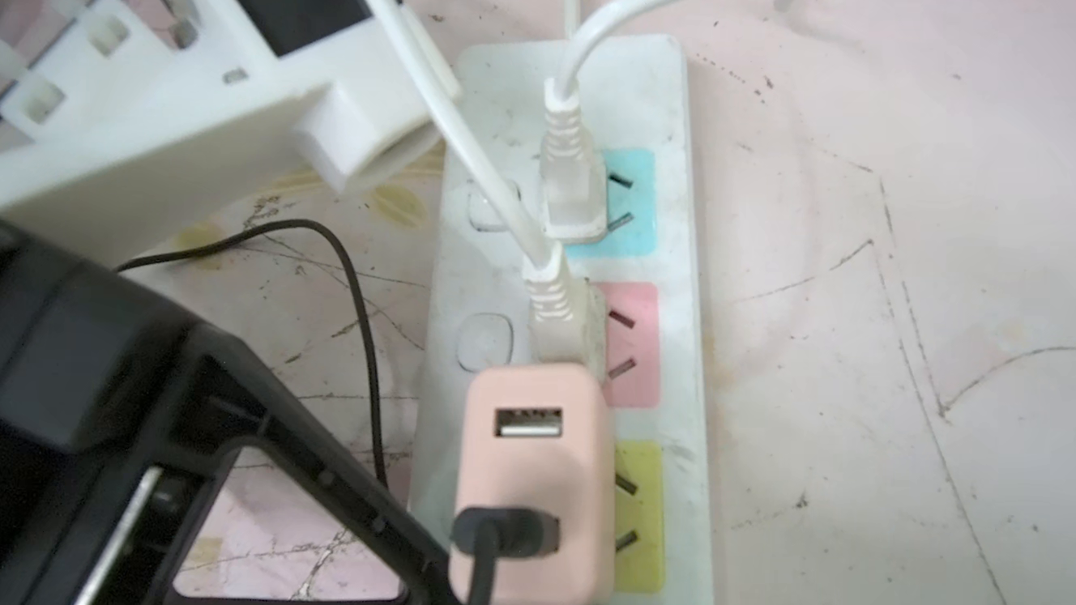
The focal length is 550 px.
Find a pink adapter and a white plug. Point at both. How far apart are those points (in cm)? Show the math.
Pink adapter: at (538, 452), depth ≈ 10.4 cm
White plug: at (570, 161), depth ≈ 10.8 cm
Offset across the image ≈ 5.3 cm
Depth offset = 10.8 - 10.4 = 0.4 cm
Total distance = sqrt(offset across the image^2 + depth offset^2) = sqrt(5.3^2 + 0.4^2) = 5.3 cm
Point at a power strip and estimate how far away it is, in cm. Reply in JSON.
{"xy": [641, 266], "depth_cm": 15.2}
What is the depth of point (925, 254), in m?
0.182
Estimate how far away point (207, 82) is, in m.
0.104
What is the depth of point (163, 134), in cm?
9.4
